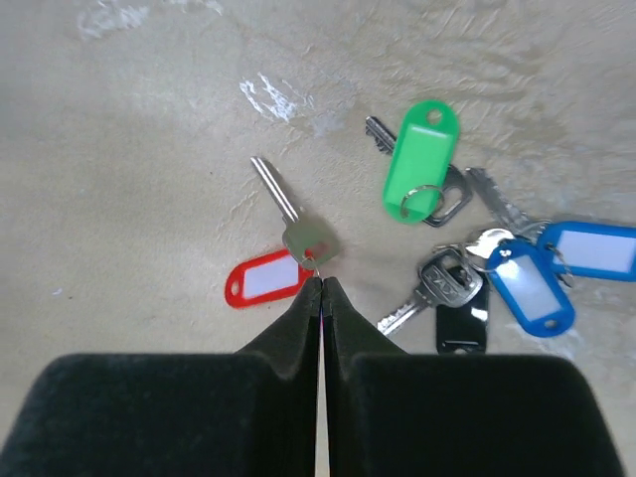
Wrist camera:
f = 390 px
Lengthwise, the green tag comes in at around 0.05 metres.
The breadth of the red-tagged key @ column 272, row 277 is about 0.02 metres.
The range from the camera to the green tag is 0.15 metres.
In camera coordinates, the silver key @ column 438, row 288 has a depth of 0.17 metres.
